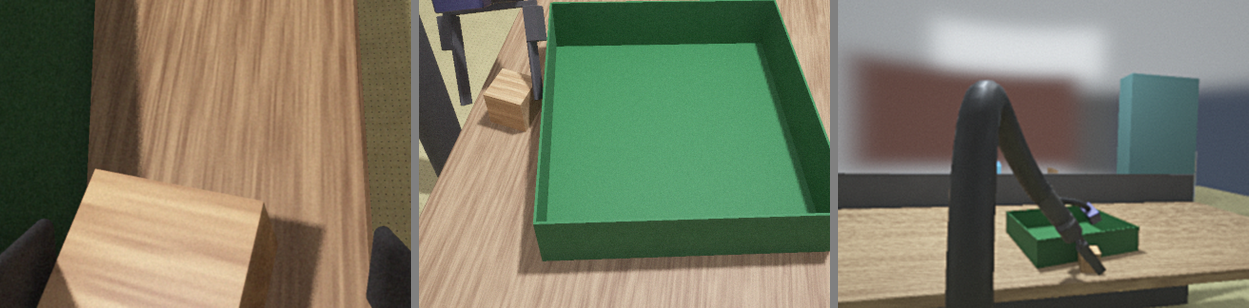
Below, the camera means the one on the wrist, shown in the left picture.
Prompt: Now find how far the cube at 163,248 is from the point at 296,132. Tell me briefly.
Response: Estimated: 77 mm.

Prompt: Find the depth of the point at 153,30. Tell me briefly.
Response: Its depth is about 187 mm.

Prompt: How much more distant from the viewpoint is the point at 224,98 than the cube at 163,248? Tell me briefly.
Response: Estimated 69 mm.

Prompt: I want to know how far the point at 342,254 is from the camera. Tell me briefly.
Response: 124 mm.

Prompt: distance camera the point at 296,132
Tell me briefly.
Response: That's 147 mm.

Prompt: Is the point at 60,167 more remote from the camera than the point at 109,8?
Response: no

